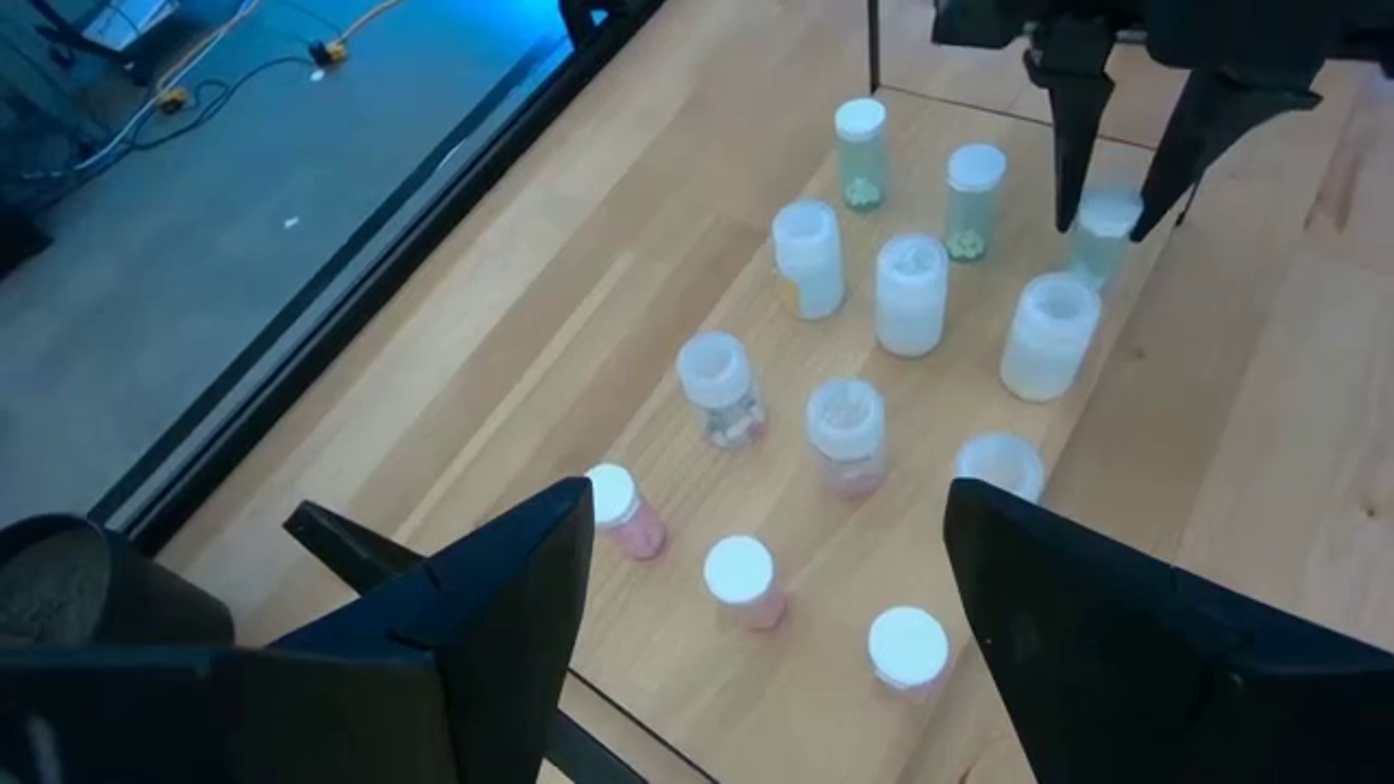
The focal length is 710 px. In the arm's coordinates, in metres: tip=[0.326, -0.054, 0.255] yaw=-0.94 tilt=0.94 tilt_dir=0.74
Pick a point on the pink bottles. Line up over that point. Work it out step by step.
Pink bottles: pixel (743, 576)
Spot straight below the gripper: (808, 730)
Offset right in the image ≈ -0.020 m
Offset up in the image ≈ 0.046 m
Image right, in the arm's axes = (cos(yaw), sin(yaw)) = (cos(-0.94), sin(-0.94)) = (0.590, -0.808)
Image up, in the arm's axes = (-sin(yaw), cos(yaw)) = (0.808, 0.590)
Move = offset right · image right + offset up · image up = -0.020 · (0.590, -0.808) + 0.046 · (0.808, 0.590) = (0.025, 0.043) m
Goal = tip + move = (0.326, -0.054) + (0.025, 0.043) = (0.351, -0.011) m
Length of the move = √(0.025² + 0.043²) = 0.050 m
Lined up already (within 0.02 m)? 0.050 ≥ 0.02, so no
